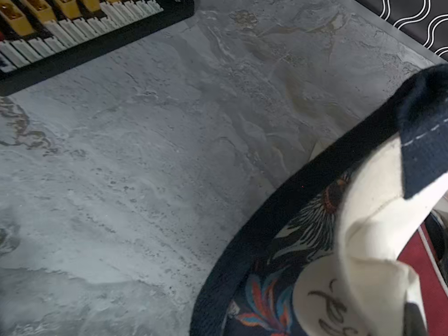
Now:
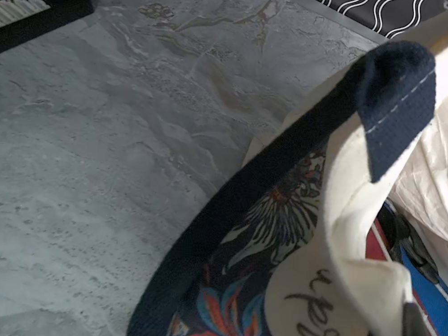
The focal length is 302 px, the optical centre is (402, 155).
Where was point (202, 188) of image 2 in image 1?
[272, 185]
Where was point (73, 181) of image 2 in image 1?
[169, 168]
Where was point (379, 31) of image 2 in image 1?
[429, 47]
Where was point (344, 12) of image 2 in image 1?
[399, 27]
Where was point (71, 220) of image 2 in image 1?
[166, 203]
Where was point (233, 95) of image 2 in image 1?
[303, 100]
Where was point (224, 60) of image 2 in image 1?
[297, 67]
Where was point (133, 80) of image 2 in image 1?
[221, 80]
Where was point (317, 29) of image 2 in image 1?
[377, 42]
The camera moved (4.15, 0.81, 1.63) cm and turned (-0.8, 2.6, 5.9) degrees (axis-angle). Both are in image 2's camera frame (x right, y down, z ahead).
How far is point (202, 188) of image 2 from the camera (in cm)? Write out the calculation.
In image 1: (272, 185)
Lens distortion: small
With the camera's turn undone = (272, 185) rotated by (0.8, -2.6, -5.9) degrees = (259, 195)
Parallax in x = 259 − 202 = 57 px
Pixels from centre = 259 − 402 = -143 px
Depth = (focal length × move right − pixels from centre × move ahead) / parallax = (302 × 4.15 − (-143) × 1.63) / 57 = (1253.3 − (-233.09)) / 57 = 1486.39 / 57 = 26.1 cm
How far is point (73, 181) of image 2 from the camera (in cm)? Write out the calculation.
In image 1: (169, 168)
Lens distortion: small
With the camera's turn undone = (169, 168) rotated by (0.8, -2.6, -5.9) degrees = (149, 190)
Parallax in x = 149 − 73 = 76 px
Pixels from centre = 149 − 402 = -253 px
Depth = (focal length × move right − pixels from centre × move ahead) / parallax = (302 × 4.15 − (-253) × 1.63) / 76 = (1253.3 − (-412.39)) / 76 = 1665.69 / 76 = 21.9 cm
